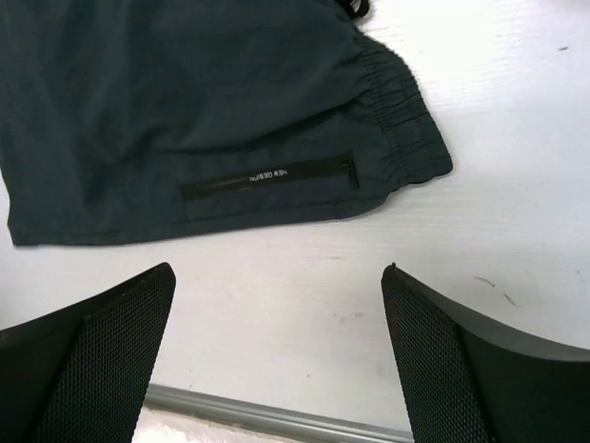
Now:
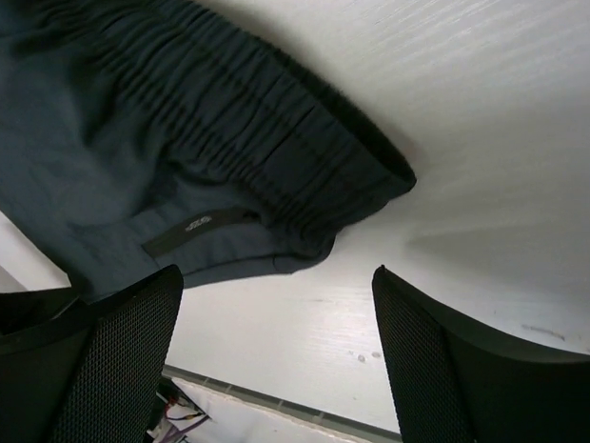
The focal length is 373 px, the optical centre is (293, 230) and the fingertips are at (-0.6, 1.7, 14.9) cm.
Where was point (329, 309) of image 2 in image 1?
[341, 266]
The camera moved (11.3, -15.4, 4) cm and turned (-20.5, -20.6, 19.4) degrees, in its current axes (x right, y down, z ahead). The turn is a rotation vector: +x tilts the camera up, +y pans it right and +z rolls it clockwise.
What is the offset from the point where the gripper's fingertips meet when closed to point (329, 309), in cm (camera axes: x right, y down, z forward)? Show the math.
In image 1: (341, 266)
Lens distortion: small
With the camera's turn undone = (341, 266) rotated by (20.5, 20.6, -19.4) degrees = (481, 80)
Shift in y = 80 - 309 = -229 px
Pixels from centre = 80 - 230 = -150 px
Depth = (focal length * move down - pixels from centre * move ahead) / shift = (373 * (-15.4) - (-150) * 4) / (-229) = (-5744.2 - (-600)) / (-229) = -5144.2 / (-229) = 22.5 cm
Right of the camera = (x - centre x) * depth / focal length = (329 - 293) * 22.5 / 373 = 2.2 cm
Down from the camera = (y - centre y) * depth / focal length = (309 - 230) * 22.5 / 373 = 4.8 cm
Offset = (right, down, depth) - fingertips = (2.2, 4.8, 22.5) - (-0.6, 1.7, 14.9) = (2.8, 3.1, 7.6) cm
Between the fingers? no
